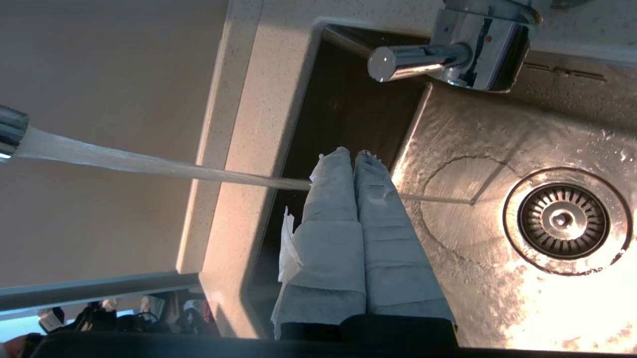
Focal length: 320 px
The camera depth at pixel (492, 164) is 42 cm.
Pixel (575, 187) has a depth from the camera of 35 cm.
Pixel (40, 29) is at a depth of 41 cm.
In terms of distance to the camera, between pixel (526, 292) and pixel (429, 159) the larger belongs to pixel (429, 159).
Of pixel (84, 243) and pixel (450, 276), the lower depth value goes to pixel (450, 276).
